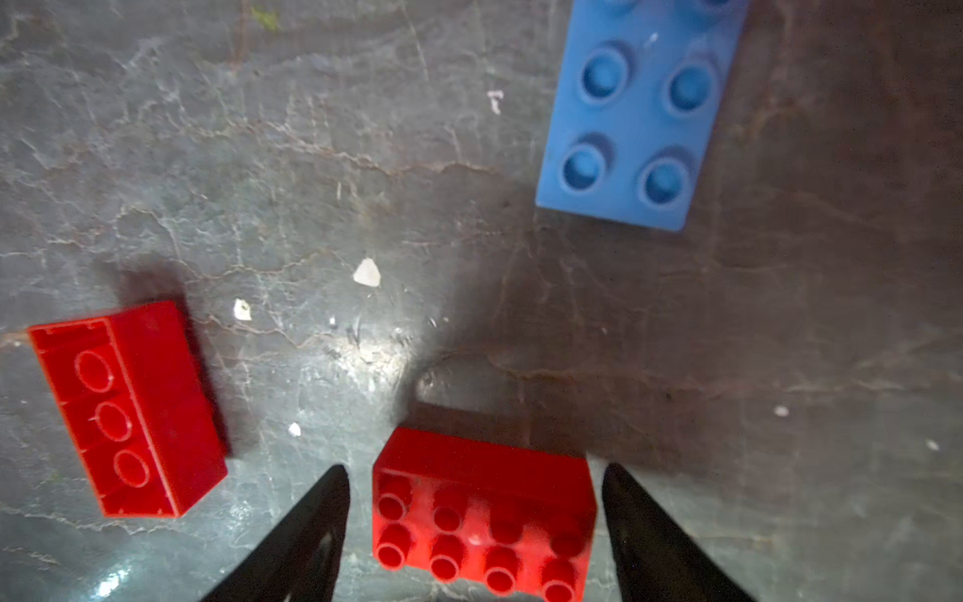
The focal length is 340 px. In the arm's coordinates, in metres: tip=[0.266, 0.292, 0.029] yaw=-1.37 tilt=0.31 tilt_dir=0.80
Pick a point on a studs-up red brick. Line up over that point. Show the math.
Studs-up red brick: at (485, 515)
Going straight down, the gripper lands at: (477, 487)
Error right in the image ~ 0.003 m
Error up in the image ~ -0.007 m
Image right, in the arm's axes = (cos(yaw), sin(yaw)) = (cos(-1.37), sin(-1.37)) = (0.199, -0.980)
Image up, in the arm's axes = (-sin(yaw), cos(yaw)) = (0.980, 0.199)
Move = error right * image right + error up * image up = 0.003 * (0.199, -0.980) + (-0.007) * (0.980, 0.199) = (-0.006, -0.004) m
Goal = tip + move = (0.266, 0.292) + (-0.006, -0.004) = (0.260, 0.288) m
Length of the move = sqrt((-0.006)**2 + (-0.004)**2) = 0.007 m
Lined up before moving (within 0.02 m)? 0.007 < 0.02, so yes
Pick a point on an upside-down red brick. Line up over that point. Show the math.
Upside-down red brick: at (130, 412)
Going straight down, the gripper lands at: (477, 487)
Error right in the image ~ -0.110 m
Error up in the image ~ 0.012 m
Image right, in the arm's axes = (cos(yaw), sin(yaw)) = (cos(-1.37), sin(-1.37)) = (0.199, -0.980)
Image up, in the arm's axes = (-sin(yaw), cos(yaw)) = (0.980, 0.199)
Move = error right * image right + error up * image up = -0.110 * (0.199, -0.980) + 0.012 * (0.980, 0.199) = (-0.010, 0.110) m
Goal = tip + move = (0.266, 0.292) + (-0.010, 0.110) = (0.256, 0.402) m
Length of the move = sqrt((-0.010)**2 + 0.110**2) = 0.110 m
Lined up before moving (within 0.02 m)? 0.110 >= 0.02, so no
